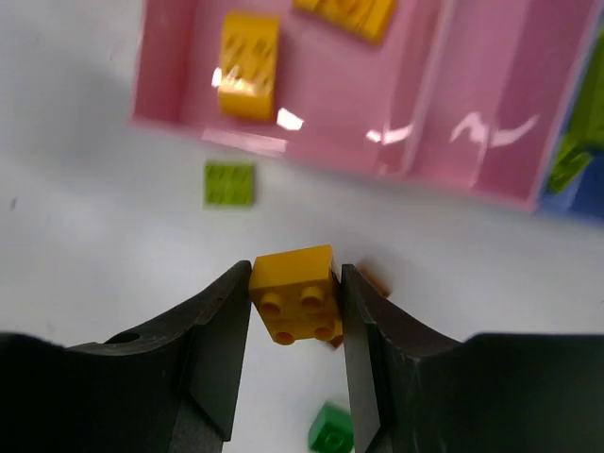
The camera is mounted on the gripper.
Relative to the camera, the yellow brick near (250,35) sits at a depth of 21.2cm.
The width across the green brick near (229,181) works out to 3.3cm.
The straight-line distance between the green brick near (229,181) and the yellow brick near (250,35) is 9.1cm.
